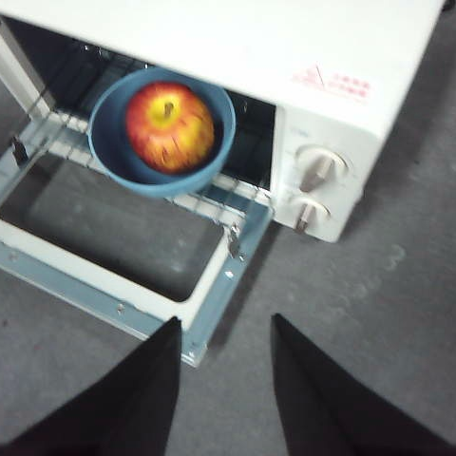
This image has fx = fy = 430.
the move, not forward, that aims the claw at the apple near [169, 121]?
left 4.3cm, up 2.8cm
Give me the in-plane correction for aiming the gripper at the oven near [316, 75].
right 5.7cm, up 6.3cm
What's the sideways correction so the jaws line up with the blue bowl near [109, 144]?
left 9.5cm
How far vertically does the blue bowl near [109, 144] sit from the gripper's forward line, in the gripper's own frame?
up 0.7cm
